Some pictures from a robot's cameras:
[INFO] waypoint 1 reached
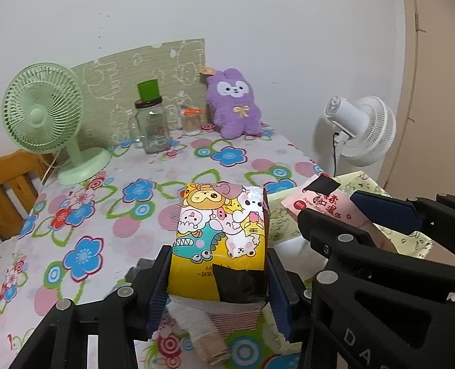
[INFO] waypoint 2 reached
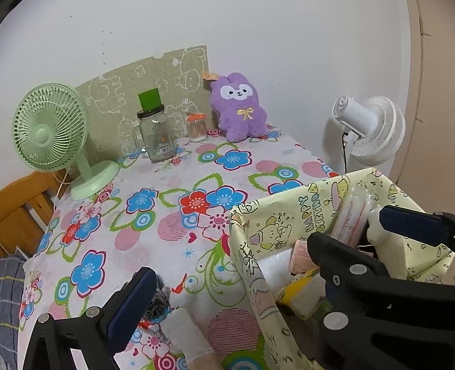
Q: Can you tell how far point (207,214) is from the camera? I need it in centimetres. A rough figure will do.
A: 32 centimeters
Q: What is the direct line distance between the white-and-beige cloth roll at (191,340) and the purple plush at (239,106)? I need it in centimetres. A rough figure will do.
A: 51 centimeters
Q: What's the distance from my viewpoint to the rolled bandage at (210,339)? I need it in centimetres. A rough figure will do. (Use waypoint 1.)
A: 18 centimeters
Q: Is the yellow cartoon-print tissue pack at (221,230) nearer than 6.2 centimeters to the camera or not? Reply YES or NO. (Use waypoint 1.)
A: NO
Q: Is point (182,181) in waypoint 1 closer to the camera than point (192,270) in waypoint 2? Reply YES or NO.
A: NO
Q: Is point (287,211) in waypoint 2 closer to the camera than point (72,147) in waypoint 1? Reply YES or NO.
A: YES
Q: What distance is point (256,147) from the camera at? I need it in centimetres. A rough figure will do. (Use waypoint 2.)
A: 50 centimeters
